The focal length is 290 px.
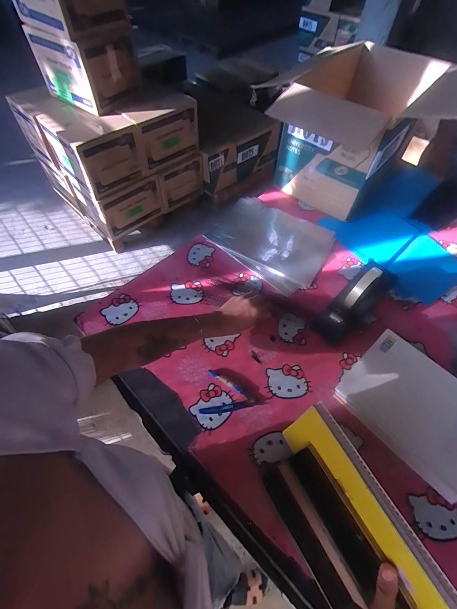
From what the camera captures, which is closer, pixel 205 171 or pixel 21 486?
pixel 21 486

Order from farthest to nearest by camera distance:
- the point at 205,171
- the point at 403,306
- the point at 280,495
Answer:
the point at 205,171, the point at 403,306, the point at 280,495

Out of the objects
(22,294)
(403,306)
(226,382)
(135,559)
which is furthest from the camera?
(22,294)

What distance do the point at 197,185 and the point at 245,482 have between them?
1.997m

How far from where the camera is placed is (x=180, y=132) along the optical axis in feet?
5.909

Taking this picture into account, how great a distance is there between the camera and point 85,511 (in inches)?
8.34

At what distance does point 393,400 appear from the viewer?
57.3 centimetres

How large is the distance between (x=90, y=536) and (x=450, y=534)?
57.8cm

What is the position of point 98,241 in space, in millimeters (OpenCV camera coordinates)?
(-939, -454, 2114)

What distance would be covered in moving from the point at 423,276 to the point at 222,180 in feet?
5.988

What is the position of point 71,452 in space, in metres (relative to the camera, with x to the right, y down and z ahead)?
(-0.125, 0.118, 0.233)

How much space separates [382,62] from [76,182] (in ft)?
5.200

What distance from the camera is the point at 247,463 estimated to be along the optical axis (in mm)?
527

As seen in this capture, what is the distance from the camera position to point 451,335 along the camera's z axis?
0.682 m

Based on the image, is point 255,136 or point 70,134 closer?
point 70,134

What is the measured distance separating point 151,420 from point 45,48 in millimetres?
1837

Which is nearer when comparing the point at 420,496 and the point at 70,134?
the point at 420,496

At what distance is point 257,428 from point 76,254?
1.894 meters

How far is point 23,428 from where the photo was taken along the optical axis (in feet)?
0.697

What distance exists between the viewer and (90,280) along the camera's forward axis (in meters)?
1.872

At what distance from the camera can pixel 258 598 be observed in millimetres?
1062

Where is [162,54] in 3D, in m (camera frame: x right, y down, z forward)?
(-0.486, -1.840, 2.149)

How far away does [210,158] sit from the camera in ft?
6.720
